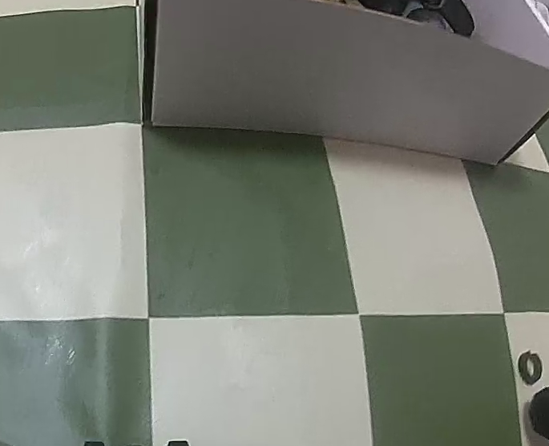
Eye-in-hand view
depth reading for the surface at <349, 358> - 17 cm
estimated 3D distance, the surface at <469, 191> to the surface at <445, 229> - 3 cm
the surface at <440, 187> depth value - 22 cm
